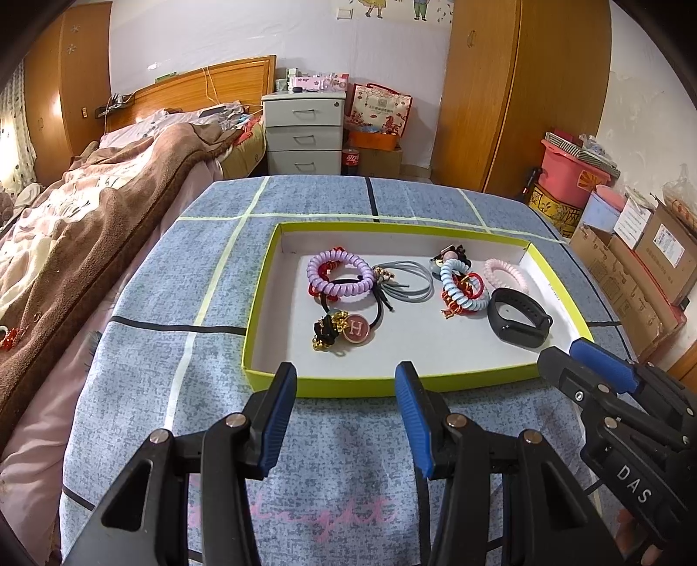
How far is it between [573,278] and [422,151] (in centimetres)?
164.3

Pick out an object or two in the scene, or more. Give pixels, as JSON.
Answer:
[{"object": "black wristband", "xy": [519, 322]}, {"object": "light-blue coil band", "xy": [462, 288]}, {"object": "wooden wardrobe", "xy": [523, 87]}, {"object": "pink coil band", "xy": [505, 273]}, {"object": "purple coil band", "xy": [340, 273]}, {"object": "brown blanket", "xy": [87, 218]}]

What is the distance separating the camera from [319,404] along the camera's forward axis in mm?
156

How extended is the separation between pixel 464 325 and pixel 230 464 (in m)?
0.194

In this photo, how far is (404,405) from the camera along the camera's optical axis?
0.324ft

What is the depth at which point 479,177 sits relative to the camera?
96.1cm

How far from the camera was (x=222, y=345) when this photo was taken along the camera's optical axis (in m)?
0.176

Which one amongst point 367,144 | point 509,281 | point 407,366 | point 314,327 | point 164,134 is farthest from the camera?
point 367,144

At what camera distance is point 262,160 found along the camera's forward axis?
1175 millimetres

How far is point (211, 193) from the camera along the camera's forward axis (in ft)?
1.106

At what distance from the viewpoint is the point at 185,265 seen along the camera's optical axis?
0.761ft

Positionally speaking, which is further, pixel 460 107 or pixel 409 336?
pixel 460 107

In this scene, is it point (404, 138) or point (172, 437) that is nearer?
point (172, 437)

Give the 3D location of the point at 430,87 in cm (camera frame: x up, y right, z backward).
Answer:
(132.8, 53.7, -122.2)

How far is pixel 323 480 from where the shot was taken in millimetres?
124

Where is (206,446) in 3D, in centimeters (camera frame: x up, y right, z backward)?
(-4.2, -3.9, -6.1)

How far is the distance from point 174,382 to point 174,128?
0.987m

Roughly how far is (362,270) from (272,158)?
49.44 inches
